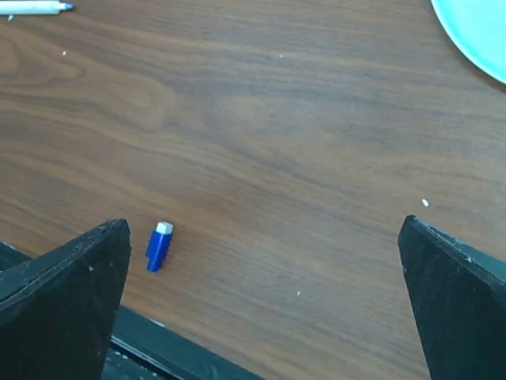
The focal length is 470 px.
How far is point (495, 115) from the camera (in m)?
0.305
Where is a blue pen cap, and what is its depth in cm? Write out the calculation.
Location: (160, 237)
Opposite edges: (149, 271), (166, 222)
Apparent size = √((166 − 149)² + (271 − 222)²) = 52 px
Physical size ≈ 4.3 cm
Depth = focal length × physical size ÷ apparent size = 470 × 4.3 ÷ 52 = 38.9 cm
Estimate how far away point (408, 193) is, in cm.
32.2
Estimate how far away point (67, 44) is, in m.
0.445
